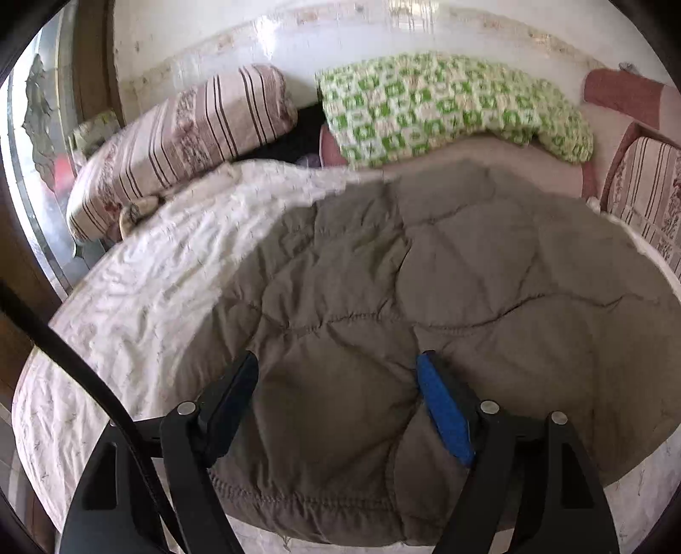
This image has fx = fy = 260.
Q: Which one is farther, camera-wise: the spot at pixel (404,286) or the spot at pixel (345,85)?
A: Looks like the spot at pixel (345,85).
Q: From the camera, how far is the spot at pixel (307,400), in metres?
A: Maybe 0.109 meters.
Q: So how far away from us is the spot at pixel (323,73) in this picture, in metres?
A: The depth is 0.502 meters.
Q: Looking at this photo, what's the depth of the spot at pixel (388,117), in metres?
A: Somewhere near 0.449 meters.
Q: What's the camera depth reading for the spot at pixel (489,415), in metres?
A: Looks like 0.064 meters.
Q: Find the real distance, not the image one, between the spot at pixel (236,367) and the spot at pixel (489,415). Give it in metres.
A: approx 0.093 meters
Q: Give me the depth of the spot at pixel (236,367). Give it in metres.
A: Approximately 0.096 meters.
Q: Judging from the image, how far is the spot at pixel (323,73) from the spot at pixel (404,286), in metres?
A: Approximately 0.647 meters.
